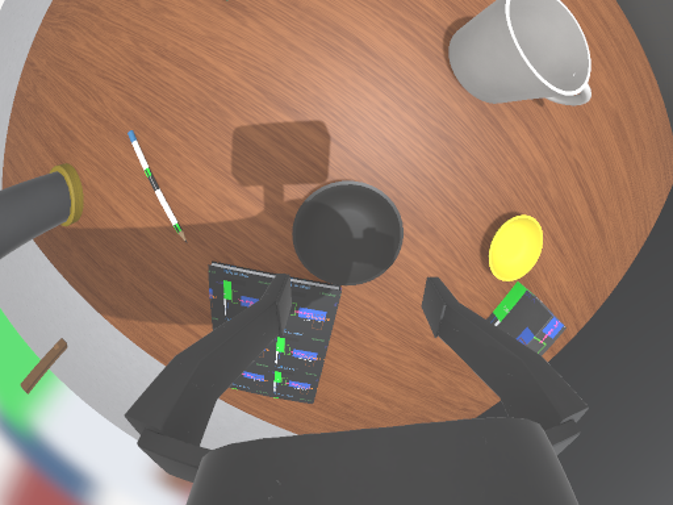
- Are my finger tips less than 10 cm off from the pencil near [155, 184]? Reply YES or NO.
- NO
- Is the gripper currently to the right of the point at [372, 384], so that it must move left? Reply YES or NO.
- NO
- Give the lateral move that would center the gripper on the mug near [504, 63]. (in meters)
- right 0.103 m
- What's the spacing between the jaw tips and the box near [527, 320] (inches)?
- about 9.5 in
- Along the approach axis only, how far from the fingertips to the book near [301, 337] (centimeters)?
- about 12.3 cm
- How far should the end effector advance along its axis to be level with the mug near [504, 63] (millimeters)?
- about 50 mm
